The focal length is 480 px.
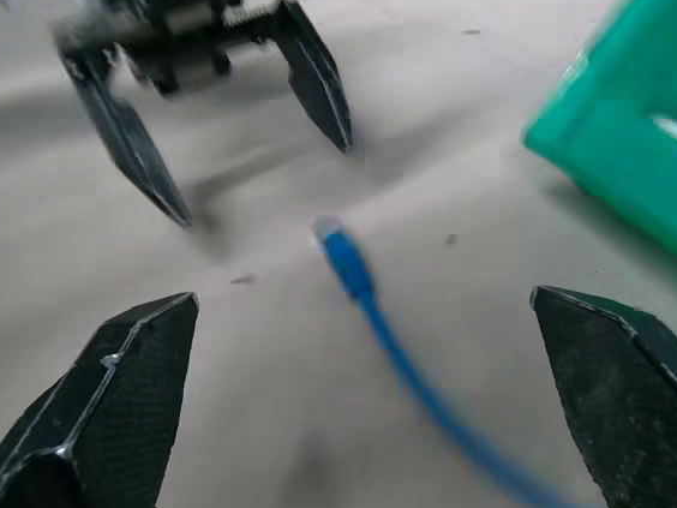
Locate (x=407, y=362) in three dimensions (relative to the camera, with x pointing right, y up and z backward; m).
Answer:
(0.021, -0.033, -0.146)

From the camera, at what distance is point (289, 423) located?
13.2 cm

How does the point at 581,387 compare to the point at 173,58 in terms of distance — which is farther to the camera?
the point at 173,58

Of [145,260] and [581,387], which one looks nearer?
[581,387]

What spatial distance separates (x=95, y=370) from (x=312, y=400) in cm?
8.1

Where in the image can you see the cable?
(357,278)

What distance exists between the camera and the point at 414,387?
14.0cm

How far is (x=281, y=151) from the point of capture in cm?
22.7

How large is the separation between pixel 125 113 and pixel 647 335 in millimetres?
179

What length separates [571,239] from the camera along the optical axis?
7.07 inches

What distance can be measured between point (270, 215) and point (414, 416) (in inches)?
4.01

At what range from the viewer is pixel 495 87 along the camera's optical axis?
0.854 ft

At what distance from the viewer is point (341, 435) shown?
13.1cm

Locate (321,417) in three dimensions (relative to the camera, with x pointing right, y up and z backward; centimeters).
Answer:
(-0.5, -4.6, -13.4)

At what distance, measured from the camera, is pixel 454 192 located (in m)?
0.201

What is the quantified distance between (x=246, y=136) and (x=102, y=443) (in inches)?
7.68

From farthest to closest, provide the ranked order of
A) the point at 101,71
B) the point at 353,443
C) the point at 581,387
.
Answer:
the point at 101,71 → the point at 353,443 → the point at 581,387

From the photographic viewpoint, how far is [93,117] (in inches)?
6.84
